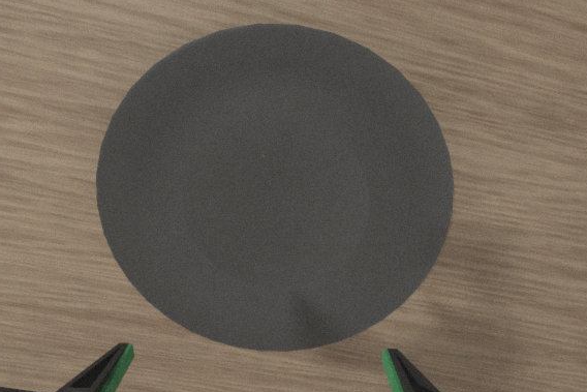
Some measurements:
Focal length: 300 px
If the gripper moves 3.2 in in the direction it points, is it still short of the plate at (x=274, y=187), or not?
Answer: yes
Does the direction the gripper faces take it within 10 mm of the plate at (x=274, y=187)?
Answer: no
